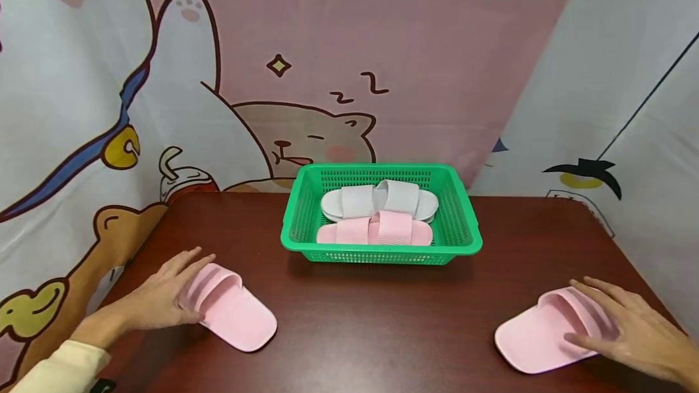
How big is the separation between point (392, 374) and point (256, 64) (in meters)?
0.594

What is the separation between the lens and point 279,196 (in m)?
0.811

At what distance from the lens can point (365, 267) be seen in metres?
0.602

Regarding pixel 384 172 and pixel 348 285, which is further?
pixel 384 172

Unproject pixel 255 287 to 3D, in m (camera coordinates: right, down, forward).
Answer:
(-0.179, 0.193, 0.570)

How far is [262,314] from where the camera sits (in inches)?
20.41

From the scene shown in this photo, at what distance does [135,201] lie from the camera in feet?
1.965

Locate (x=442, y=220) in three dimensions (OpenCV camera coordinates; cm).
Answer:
(19.9, 5.8, 66.1)

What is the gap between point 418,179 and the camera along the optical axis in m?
0.701

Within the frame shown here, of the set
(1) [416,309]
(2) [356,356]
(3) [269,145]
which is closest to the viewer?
(2) [356,356]

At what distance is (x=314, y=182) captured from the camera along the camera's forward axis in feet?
2.325

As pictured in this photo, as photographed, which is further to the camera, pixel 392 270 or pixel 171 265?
pixel 392 270

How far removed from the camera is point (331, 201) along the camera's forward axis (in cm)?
68.3

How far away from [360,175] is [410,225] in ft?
0.562

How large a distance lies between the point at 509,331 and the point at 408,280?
179 mm

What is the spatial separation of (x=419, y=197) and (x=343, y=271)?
0.251m

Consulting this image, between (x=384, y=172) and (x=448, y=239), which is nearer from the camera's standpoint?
(x=448, y=239)

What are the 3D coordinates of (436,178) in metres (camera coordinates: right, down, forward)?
(0.196, -0.043, 0.696)

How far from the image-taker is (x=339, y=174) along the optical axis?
0.699m

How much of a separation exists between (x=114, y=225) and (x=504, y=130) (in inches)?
30.68

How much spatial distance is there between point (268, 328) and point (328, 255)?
6.74 inches

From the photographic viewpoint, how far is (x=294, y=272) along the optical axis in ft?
1.951

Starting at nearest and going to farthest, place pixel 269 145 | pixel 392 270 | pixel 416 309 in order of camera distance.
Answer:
pixel 416 309 → pixel 392 270 → pixel 269 145
